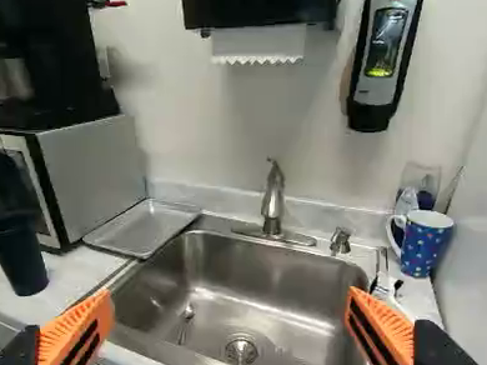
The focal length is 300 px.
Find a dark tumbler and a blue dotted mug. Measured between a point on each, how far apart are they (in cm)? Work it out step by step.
Dark tumbler: at (10, 235), depth ~ 57.9 cm
Blue dotted mug: at (427, 229), depth ~ 63.3 cm
Offset across the image ~ 85.0 cm
Depth offset = 63.3 - 57.9 = 5.4 cm
Distance = sqrt(offset across the image**2 + depth offset**2) = sqrt(85.0**2 + 5.4**2) = 85.2 cm
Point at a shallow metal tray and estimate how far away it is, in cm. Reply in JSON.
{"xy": [135, 234], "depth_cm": 86.6}
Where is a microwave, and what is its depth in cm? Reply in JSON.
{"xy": [78, 175], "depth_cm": 77.6}
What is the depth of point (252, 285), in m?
0.873
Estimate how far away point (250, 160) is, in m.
0.891
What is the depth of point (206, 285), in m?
0.924
